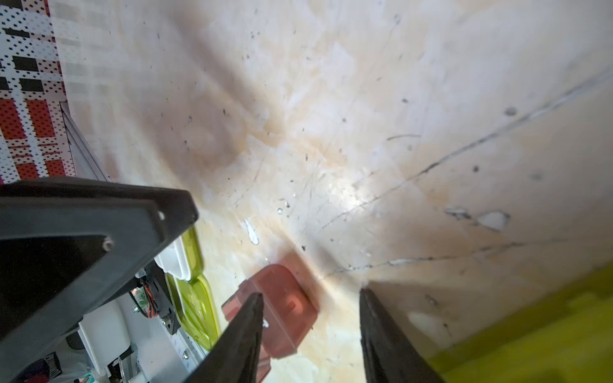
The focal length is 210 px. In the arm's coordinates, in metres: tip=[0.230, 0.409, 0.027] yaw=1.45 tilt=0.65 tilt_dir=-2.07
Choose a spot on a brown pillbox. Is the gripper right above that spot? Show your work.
Brown pillbox: pixel (281, 299)
Going straight down, the gripper lands at: (329, 288)
Gap right in the image: about -0.020 m
Gap up in the image: about -0.007 m
Image right, in the arm's axes = (cos(yaw), sin(yaw)) = (cos(1.45), sin(1.45)) = (0.121, 0.993)
Image up, in the arm's axes = (-sin(yaw), cos(yaw)) = (-0.993, 0.121)
Move = gap right * image right + gap up * image up = -0.020 * (0.121, 0.993) + (-0.007) * (-0.993, 0.121) = (0.005, -0.021) m
Target = tip + move = (0.230, 0.409) + (0.005, -0.021) = (0.235, 0.388) m
Distance to move = sqrt(0.005^2 + (-0.021)^2) = 0.022 m
Lined up (within 0.02 m)? 0.022 >= 0.02, so no
